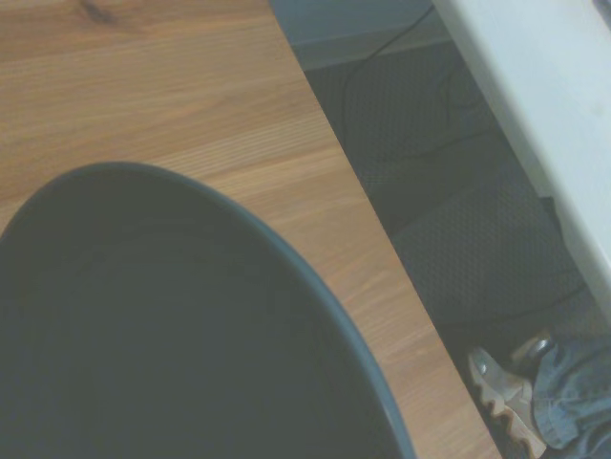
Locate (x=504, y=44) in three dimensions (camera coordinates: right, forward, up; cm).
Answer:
(16.4, 48.5, 15.4)

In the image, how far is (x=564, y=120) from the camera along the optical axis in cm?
48.0

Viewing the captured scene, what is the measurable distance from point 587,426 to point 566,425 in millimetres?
41

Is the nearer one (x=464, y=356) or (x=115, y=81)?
(x=115, y=81)

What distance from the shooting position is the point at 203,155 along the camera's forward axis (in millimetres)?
348

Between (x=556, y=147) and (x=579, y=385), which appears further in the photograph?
(x=579, y=385)

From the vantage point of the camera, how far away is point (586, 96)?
50.3 cm

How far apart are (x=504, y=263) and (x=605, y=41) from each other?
75.5cm

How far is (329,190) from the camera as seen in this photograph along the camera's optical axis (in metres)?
0.374

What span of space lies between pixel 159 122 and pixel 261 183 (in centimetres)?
6.8

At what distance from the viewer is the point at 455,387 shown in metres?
0.360

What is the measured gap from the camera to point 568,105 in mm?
489

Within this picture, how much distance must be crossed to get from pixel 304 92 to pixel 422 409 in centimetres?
21.5

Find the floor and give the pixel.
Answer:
(457, 220)

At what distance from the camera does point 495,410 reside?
1.125 m

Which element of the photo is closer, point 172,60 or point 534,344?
point 172,60

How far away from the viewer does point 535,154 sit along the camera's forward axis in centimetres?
45.4

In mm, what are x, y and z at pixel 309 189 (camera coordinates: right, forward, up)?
(4, 369, 27)
